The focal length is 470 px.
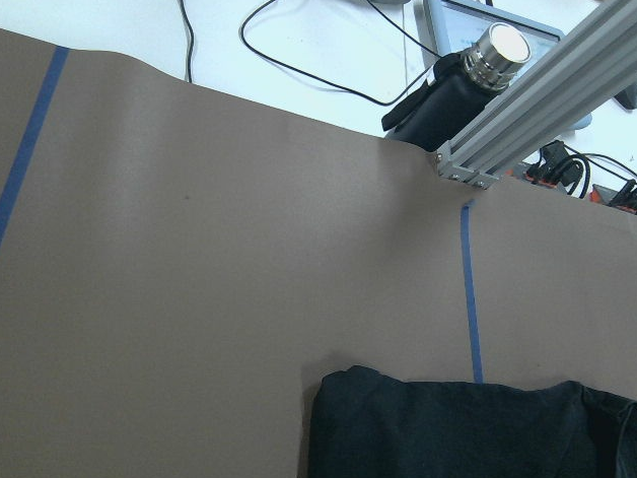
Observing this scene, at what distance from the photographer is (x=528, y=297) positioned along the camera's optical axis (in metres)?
0.488

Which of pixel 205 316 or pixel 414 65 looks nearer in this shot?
pixel 205 316

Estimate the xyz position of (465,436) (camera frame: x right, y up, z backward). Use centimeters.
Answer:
(12.1, -16.3, -38.7)

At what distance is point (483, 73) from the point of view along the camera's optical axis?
441 millimetres

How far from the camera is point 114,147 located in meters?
0.378

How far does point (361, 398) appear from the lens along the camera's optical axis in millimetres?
355

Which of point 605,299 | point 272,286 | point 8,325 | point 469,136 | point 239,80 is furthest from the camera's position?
point 239,80

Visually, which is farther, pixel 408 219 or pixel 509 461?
pixel 408 219

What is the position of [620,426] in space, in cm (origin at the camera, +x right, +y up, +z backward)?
(28.8, -17.9, -44.6)

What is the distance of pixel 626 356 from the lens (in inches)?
20.07

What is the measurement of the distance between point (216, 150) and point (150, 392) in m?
0.205

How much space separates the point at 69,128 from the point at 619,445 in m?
0.557

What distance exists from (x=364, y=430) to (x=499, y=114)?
0.293 meters

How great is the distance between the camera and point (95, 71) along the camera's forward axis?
1.305 ft

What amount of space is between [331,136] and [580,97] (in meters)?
0.218

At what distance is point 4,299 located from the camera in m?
0.309

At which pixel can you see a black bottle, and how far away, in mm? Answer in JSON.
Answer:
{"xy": [459, 81], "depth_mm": 456}

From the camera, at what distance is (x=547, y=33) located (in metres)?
0.853

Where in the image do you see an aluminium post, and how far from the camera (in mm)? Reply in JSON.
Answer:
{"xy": [533, 108], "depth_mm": 404}
